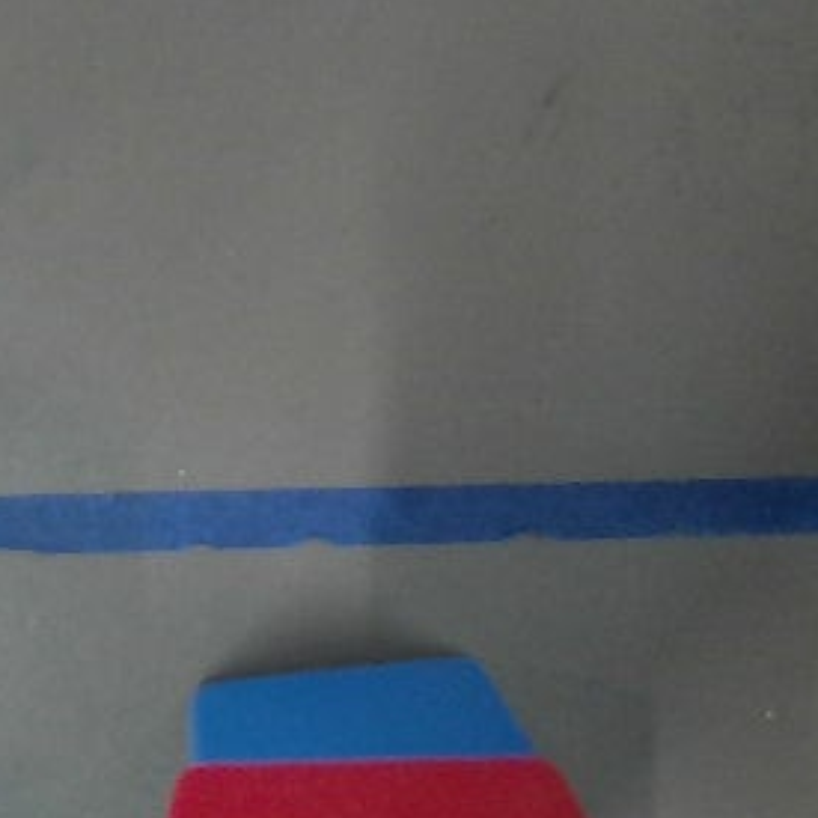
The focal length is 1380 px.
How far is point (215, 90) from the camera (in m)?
0.21
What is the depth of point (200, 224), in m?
0.21
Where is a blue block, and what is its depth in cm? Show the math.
Pixel: (426, 706)
Opposite edges: (190, 714), (503, 707)
Span in the image = √((503 − 190)² + (714 − 707)²) = 313 px
Actual span ≈ 4.9 cm
Distance = focal length × actual span ÷ span in the image = 1380 × 4.9 ÷ 313 = 21.6 cm
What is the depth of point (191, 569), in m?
0.23
